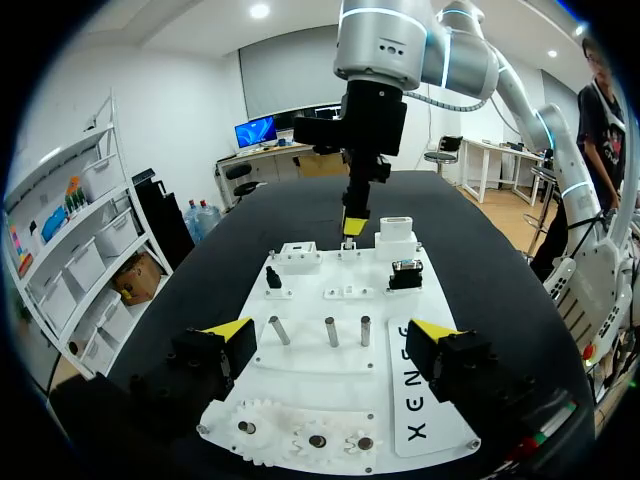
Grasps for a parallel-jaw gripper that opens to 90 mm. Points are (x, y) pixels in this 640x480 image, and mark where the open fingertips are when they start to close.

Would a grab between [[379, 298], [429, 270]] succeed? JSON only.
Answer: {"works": true}

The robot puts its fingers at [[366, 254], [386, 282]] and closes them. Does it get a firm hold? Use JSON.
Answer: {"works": false, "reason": "finger_hits_object"}

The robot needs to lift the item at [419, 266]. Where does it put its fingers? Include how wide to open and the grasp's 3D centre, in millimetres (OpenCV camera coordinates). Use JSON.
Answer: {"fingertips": [[375, 292], [431, 273]], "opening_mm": 79, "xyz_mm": [90, 45, 237]}

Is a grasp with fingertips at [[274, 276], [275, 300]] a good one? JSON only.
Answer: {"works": true}

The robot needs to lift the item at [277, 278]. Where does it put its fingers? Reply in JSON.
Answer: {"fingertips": [[266, 291], [286, 282]]}

